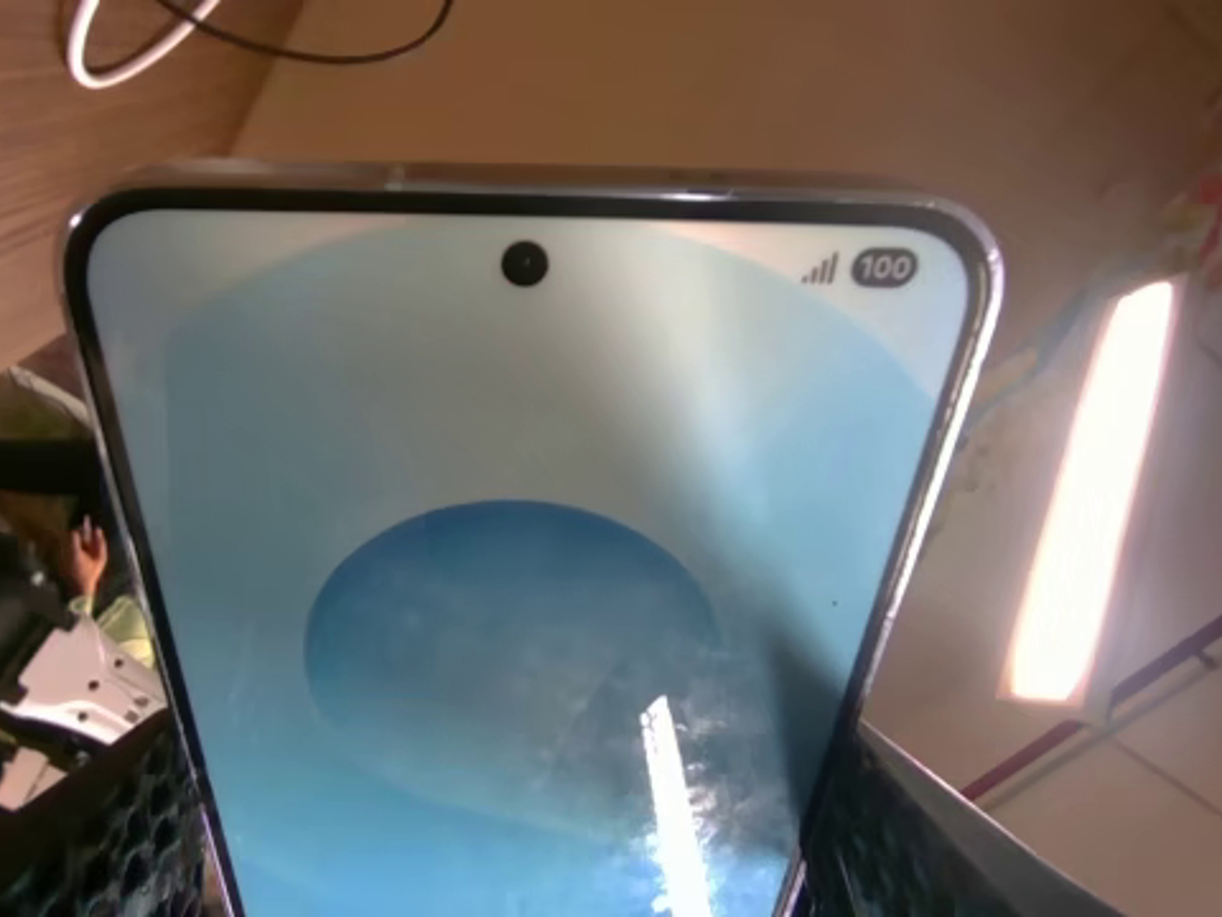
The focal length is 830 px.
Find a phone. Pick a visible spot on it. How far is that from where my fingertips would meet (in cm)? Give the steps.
Where the fingertips would meet: at (500, 754), depth ≈ 9.5 cm
Phone: at (525, 424), depth ≈ 6.9 cm
Forward = object depth - fingertip depth = 6.9 - 9.5 = -2.6 cm
Right of the fingertips ≈ 0.2 cm
Down from the fingertips ≈ -3.7 cm
Straight-line distance = sqrt(forward^2 + right^2 + down^2) = sqrt((-2.6)^2 + 0.2^2 + (-3.7)^2) = 4.5 cm
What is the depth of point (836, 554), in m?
0.074
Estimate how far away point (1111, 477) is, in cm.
213.1
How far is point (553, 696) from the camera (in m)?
0.082
